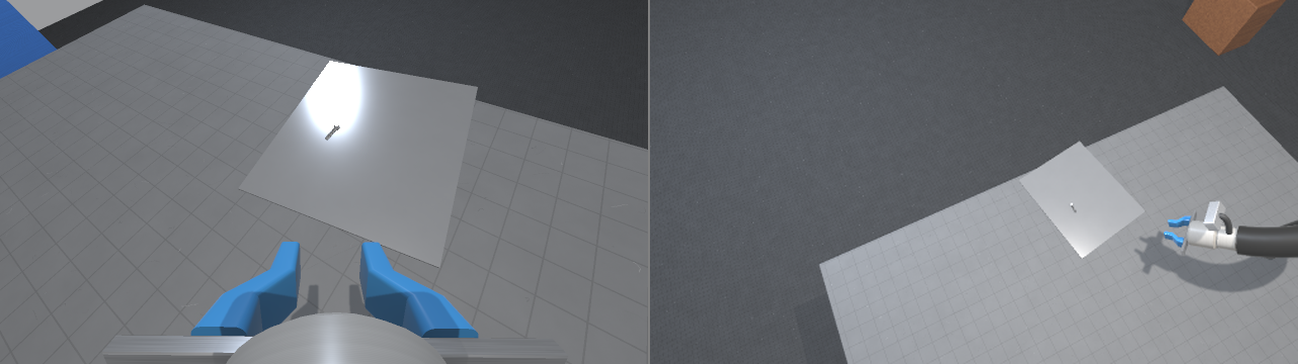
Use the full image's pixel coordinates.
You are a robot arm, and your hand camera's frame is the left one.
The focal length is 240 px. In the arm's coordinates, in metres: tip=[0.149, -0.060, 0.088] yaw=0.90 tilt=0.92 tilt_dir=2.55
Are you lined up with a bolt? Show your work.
Bolt: pixel (332, 132)
Spot straight below the gripper: (340, 300)
Gap right in the image ≈ -0.006 m
Gap up in the image ≈ 0.233 m
Image right, in the arm's axes = (cos(yaw), sin(yaw)) = (cos(0.90), sin(0.90)) = (0.622, 0.783)
Image up, in the arm's axes = (-sin(yaw), cos(yaw)) = (-0.783, 0.622)
Move = gap right * image right + gap up * image up = -0.006 * (0.622, 0.783) + 0.233 * (-0.783, 0.622) = (-0.186, 0.140) m
Goal = tip + move = (0.149, -0.060) + (-0.186, 0.140) = (-0.037, 0.080) m
Distance to move = sqrt((-0.186)^2 + 0.140^2) = 0.233 m
Lined up (within 0.02 m)? 0.233 >= 0.02, so no
